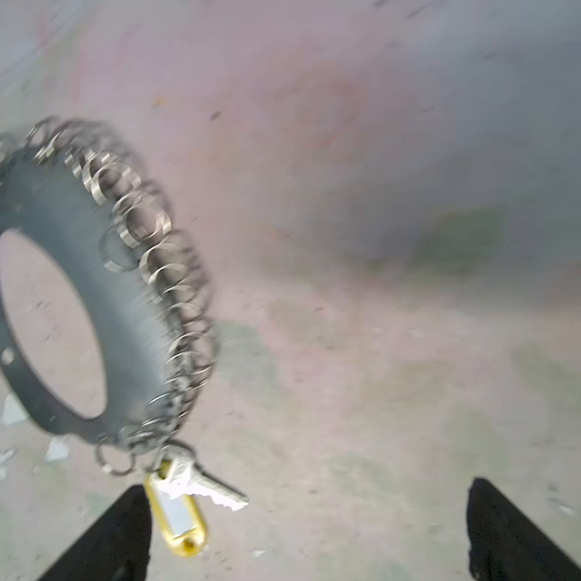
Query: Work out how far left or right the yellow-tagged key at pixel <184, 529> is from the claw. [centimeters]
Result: I'd say 6.4 centimeters to the left.
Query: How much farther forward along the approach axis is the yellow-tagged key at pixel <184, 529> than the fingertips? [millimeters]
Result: 68 millimeters in the pointing direction.
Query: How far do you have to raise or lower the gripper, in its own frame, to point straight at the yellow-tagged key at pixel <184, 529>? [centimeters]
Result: Go 11.8 centimeters down.
